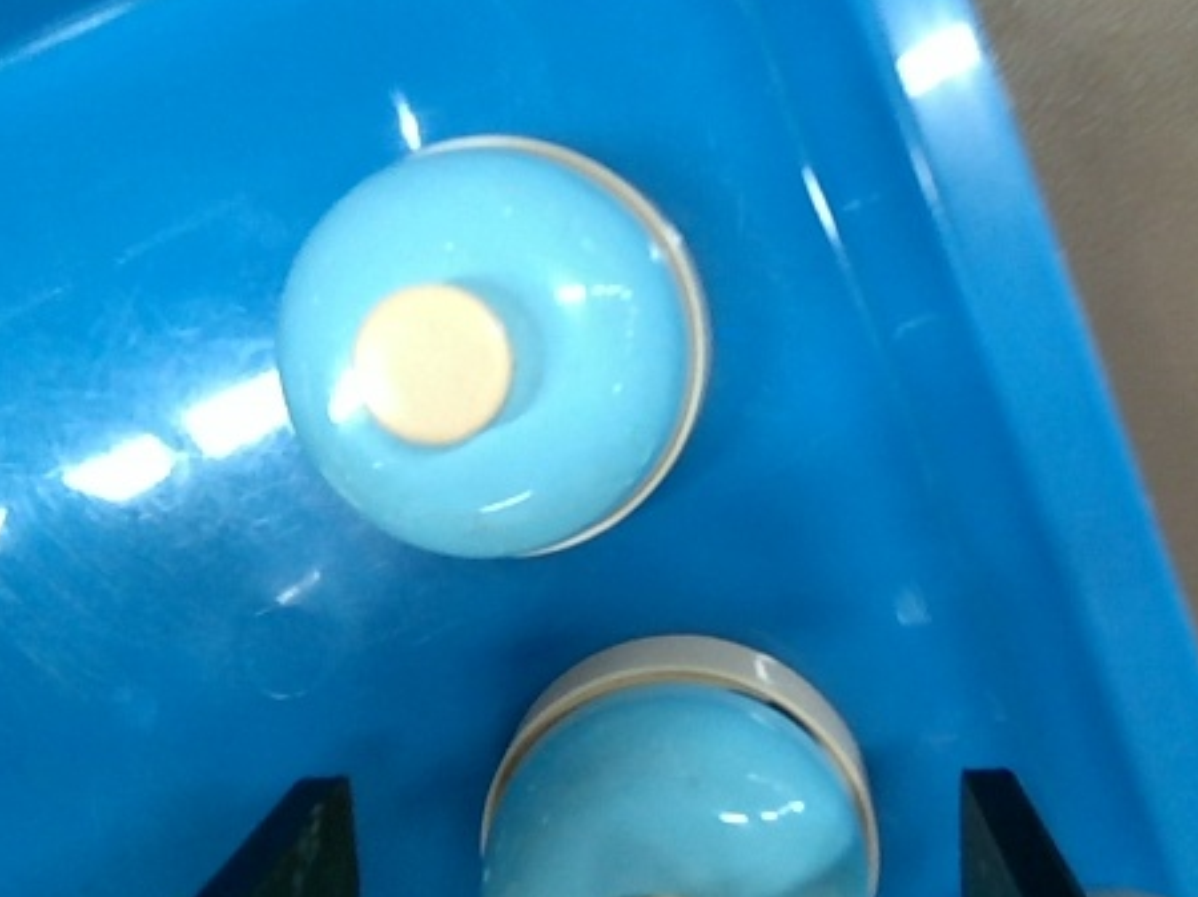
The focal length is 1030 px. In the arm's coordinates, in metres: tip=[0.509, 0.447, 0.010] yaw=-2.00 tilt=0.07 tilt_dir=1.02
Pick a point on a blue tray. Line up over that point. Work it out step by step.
Blue tray: pixel (171, 1)
Going straight down, the gripper lands at: (657, 791)
Offset right in the picture ≈ -0.077 m
Offset up in the picture ≈ 0.127 m
Picture right, in the arm's axes = (cos(yaw), sin(yaw)) = (cos(-2.00), sin(-2.00)) = (-0.416, -0.909)
Picture up, in the arm's axes = (-sin(yaw), cos(yaw)) = (0.909, -0.416)
Move = offset right × picture right + offset up × picture up = -0.077 × (-0.416, -0.909) + 0.127 × (0.909, -0.416) = (0.147, 0.017) m
New position = tip + move = (0.509, 0.447) + (0.147, 0.017) = (0.656, 0.464) m
Length of the move = √(0.147² + 0.017²) = 0.148 m
Lined up before moving (within 0.02 m)? 0.148 ≥ 0.02, so no
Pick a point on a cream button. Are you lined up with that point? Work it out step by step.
Cream button: pixel (432, 352)
Going straight down, the gripper lands at: (657, 791)
Offset right in the picture ≈ -0.022 m
Offset up in the picture ≈ 0.071 m
Picture right, in the arm's axes = (cos(yaw), sin(yaw)) = (cos(-2.00), sin(-2.00)) = (-0.416, -0.909)
Picture up, in the arm's axes = (-sin(yaw), cos(yaw)) = (0.909, -0.416)
Move = offset right × picture right + offset up × picture up = -0.022 × (-0.416, -0.909) + 0.071 × (0.909, -0.416) = (0.074, -0.010) m
New position = tip + move = (0.509, 0.447) + (0.074, -0.010) = (0.583, 0.437) m
Length of the move = √(0.074² + (-0.010)²) = 0.075 m
Lined up (within 0.02 m)? 0.075 ≥ 0.02, so no
